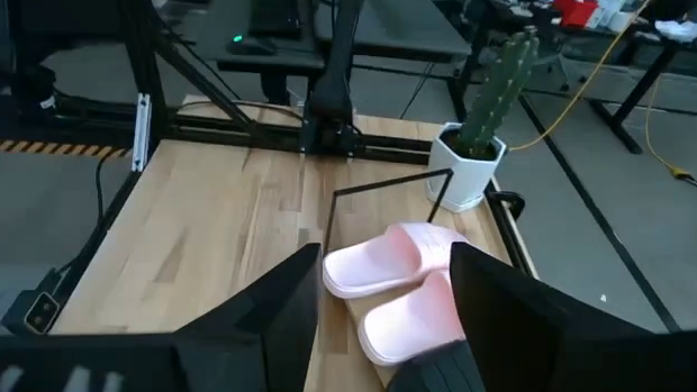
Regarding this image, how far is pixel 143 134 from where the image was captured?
728 millimetres

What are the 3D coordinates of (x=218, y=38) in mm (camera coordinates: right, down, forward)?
(-358, -434, 1009)

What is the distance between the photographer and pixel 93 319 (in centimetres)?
50.9

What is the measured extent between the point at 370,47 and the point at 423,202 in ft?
1.632

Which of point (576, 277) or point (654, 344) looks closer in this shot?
point (654, 344)

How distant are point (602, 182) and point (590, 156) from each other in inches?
12.12

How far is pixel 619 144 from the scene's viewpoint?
114.14 inches

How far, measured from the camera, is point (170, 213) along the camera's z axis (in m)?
0.662

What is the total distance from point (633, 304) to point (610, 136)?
1772mm

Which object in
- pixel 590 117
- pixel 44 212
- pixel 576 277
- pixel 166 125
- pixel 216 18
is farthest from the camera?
pixel 590 117

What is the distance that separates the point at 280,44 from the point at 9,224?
2.491ft

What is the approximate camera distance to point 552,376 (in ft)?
0.197

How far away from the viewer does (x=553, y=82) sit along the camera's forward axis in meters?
3.465

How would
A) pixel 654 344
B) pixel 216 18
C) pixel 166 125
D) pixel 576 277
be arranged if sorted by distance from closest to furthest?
pixel 654 344, pixel 166 125, pixel 216 18, pixel 576 277

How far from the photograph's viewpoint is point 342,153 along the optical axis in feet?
2.770

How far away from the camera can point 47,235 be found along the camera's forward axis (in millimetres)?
601

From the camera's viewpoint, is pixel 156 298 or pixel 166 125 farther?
pixel 166 125

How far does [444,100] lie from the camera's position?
2.936 meters

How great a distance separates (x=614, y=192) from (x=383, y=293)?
2557 mm

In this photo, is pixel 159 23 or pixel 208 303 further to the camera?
pixel 159 23

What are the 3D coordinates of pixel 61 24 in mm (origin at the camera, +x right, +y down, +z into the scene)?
(-599, -358, 765)

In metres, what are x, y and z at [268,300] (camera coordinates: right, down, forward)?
(-0.015, 0.020, 0.069)

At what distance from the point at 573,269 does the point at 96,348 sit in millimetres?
2234
